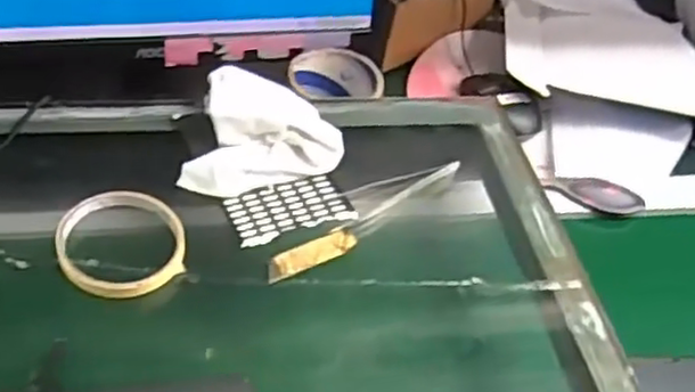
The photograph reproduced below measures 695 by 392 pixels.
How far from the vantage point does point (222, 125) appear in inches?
22.17

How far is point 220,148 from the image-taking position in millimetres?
569

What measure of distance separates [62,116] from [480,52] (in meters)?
0.46

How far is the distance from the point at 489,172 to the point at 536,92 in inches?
6.70

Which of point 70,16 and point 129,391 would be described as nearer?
point 129,391

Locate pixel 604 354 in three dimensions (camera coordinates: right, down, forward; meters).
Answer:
(0.163, 0.103, 0.529)

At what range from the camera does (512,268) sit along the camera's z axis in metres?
0.59

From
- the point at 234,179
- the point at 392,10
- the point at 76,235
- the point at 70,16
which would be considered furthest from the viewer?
the point at 392,10

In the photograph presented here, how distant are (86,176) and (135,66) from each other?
0.759 feet

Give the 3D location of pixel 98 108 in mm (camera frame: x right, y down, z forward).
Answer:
(-202, -71, 610)

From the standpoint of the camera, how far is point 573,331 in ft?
1.77

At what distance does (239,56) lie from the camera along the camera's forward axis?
2.316 feet

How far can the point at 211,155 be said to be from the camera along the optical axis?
562 mm

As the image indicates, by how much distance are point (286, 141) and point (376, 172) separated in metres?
0.09

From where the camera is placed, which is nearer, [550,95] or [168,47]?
[168,47]

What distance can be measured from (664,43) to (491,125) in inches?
13.06

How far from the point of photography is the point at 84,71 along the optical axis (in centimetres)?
74.5

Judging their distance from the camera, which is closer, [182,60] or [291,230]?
[291,230]

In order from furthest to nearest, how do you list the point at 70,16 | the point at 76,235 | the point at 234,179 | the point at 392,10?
the point at 392,10 > the point at 70,16 > the point at 234,179 > the point at 76,235

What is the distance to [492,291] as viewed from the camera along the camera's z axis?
0.55m

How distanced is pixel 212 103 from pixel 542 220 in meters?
0.26

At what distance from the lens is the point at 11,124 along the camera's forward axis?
1.855 feet

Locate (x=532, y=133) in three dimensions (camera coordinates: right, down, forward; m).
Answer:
(0.177, -0.060, 0.794)
